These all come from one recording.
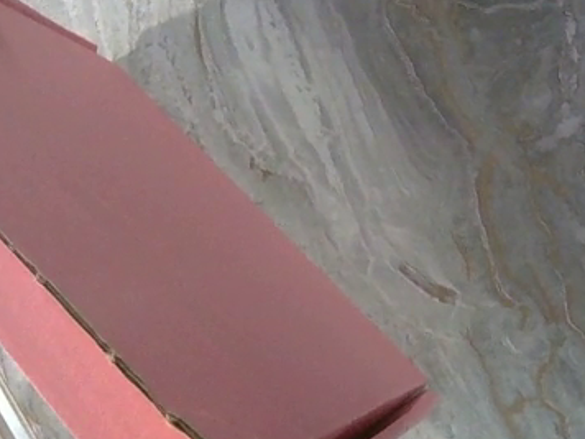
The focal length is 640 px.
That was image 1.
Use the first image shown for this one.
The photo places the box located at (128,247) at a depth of 5 inches.
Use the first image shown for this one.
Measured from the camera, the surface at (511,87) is 9 inches away.
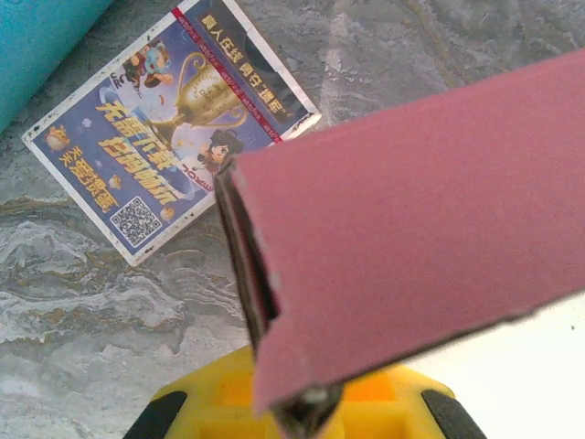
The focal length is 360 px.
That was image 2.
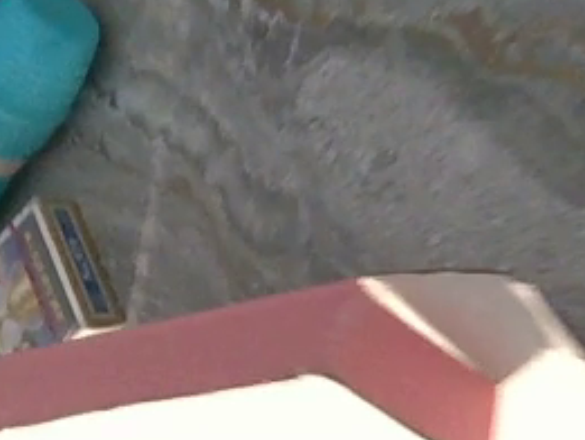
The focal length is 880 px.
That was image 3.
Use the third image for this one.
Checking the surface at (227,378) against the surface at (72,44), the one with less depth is the surface at (227,378).
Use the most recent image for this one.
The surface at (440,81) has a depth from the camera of 10 inches.
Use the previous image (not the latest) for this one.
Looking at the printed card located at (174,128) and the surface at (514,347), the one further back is the surface at (514,347).
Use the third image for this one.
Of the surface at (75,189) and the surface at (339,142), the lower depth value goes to the surface at (339,142).
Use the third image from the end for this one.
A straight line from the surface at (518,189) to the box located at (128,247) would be 5 inches long.
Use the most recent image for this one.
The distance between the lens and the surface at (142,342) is 7 inches.
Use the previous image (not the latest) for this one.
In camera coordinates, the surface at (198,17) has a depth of 5 inches.
